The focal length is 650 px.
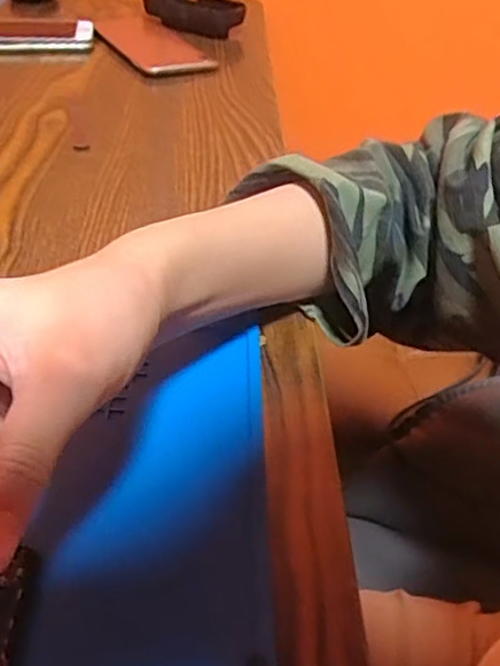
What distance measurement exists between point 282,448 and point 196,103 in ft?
1.265

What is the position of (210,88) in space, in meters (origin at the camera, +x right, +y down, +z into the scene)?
(-0.036, -0.214, 0.596)

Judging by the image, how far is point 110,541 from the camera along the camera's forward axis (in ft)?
0.726

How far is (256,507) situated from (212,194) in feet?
0.825

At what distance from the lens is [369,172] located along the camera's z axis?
1.125ft

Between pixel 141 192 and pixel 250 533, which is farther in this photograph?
pixel 141 192

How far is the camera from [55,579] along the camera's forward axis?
8.17 inches

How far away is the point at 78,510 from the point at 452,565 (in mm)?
446

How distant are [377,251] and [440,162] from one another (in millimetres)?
62

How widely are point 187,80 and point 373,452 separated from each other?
387 mm

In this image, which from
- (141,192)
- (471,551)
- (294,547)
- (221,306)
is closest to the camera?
(294,547)

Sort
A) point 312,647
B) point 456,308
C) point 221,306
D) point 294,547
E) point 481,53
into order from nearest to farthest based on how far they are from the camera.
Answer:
1. point 312,647
2. point 294,547
3. point 221,306
4. point 456,308
5. point 481,53

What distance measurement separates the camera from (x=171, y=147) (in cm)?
49.0

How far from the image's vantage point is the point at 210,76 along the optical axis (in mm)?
620

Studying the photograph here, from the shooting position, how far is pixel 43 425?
165 millimetres

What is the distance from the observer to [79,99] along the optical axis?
1.813 ft

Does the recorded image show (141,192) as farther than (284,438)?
Yes

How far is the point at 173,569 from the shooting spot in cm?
21.7

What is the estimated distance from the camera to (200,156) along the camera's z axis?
48.2 cm

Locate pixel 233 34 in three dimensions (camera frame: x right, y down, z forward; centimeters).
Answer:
(-1.9, -30.9, 71.2)

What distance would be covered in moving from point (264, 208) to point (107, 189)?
6.44 inches

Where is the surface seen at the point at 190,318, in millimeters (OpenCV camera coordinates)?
(-24, -6, 261)

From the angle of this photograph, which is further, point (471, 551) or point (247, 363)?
point (471, 551)
